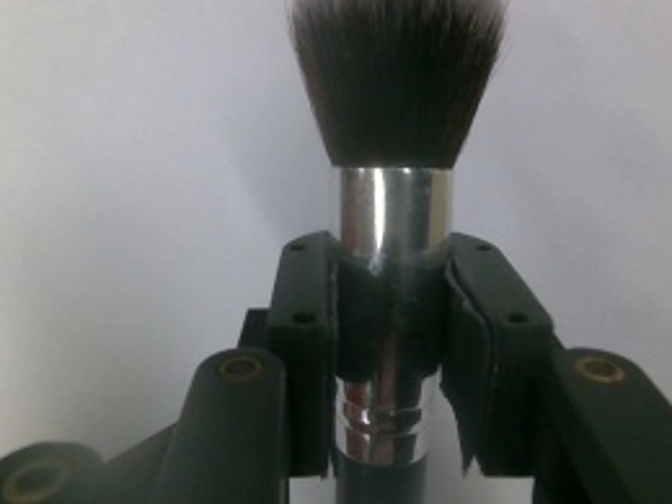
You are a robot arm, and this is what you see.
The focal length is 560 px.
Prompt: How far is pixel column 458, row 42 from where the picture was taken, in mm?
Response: That's 65 millimetres.

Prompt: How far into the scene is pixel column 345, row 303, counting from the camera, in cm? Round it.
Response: The camera is 9 centimetres from pixel column 345, row 303.

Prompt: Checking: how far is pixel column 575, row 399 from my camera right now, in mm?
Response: Approximately 63 millimetres.

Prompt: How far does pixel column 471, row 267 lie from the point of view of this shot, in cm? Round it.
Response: It's 9 centimetres away.

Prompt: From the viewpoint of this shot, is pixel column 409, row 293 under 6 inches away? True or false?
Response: True.

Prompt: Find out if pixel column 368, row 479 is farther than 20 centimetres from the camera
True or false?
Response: False.

